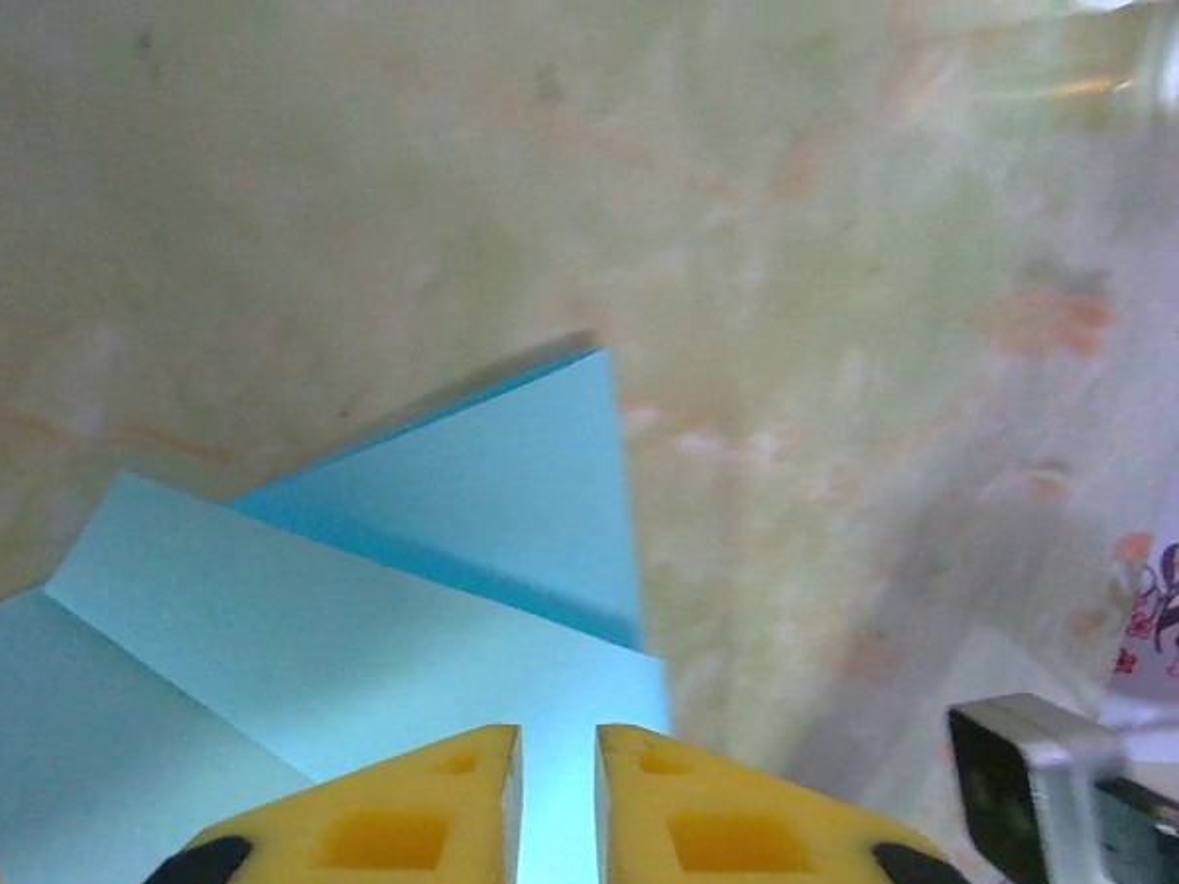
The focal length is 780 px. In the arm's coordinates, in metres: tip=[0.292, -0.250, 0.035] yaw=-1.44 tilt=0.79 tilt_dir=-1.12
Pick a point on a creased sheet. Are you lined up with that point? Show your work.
Creased sheet: at (372, 609)
Spot straight below the gripper: (425, 631)
Gap right in the picture ≈ -0.008 m
Gap up in the picture ≈ 0.006 m
Picture right, in the arm's axes = (cos(yaw), sin(yaw)) = (cos(-1.44), sin(-1.44)) = (0.130, -0.991)
Picture up, in the arm's axes = (-sin(yaw), cos(yaw)) = (0.991, 0.130)
Move = gap right × picture right + gap up × picture up = -0.008 × (0.130, -0.991) + 0.006 × (0.991, 0.130) = (0.005, 0.009) m
New position = tip + move = (0.292, -0.250) + (0.005, 0.009) = (0.297, -0.241) m
Length of the move = √(0.005² + 0.009²) = 0.010 m
Lined up (within 0.02 m)? 0.010 < 0.02, so yes
